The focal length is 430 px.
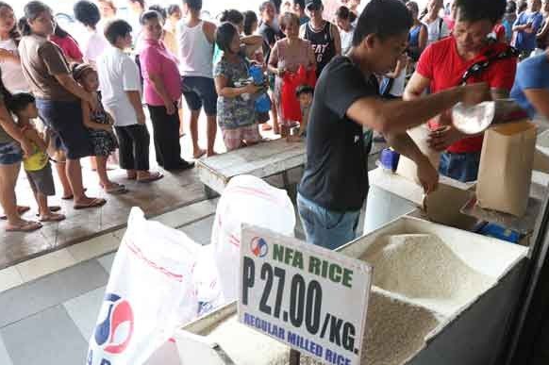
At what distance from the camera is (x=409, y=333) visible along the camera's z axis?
40.9 inches

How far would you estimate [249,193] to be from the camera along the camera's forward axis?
1.54 meters

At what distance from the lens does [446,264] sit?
1.33m

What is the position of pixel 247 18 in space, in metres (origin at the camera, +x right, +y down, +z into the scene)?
(-0.28, -1.77, 4.76)

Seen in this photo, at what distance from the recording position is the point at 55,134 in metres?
3.42

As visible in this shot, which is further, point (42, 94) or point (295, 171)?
point (295, 171)

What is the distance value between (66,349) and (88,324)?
0.18 meters

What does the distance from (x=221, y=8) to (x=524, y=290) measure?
296 inches

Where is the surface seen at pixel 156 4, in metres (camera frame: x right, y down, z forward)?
(-1.39, -2.12, 5.35)

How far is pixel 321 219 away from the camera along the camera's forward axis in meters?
1.72

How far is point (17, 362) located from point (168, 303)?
138 centimetres

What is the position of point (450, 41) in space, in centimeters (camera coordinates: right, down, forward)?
(87, -69, 206)

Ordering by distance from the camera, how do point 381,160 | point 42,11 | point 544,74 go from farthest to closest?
point 42,11 → point 381,160 → point 544,74

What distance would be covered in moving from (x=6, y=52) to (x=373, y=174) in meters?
3.07

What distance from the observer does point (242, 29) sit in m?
4.66

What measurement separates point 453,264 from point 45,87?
9.93 feet

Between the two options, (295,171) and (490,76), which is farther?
(295,171)

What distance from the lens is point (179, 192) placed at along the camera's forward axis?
389 cm

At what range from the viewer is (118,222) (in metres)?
3.42

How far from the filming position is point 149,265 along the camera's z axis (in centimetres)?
128

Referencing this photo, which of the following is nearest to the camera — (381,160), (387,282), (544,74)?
(387,282)

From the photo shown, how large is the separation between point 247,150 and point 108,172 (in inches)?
60.1
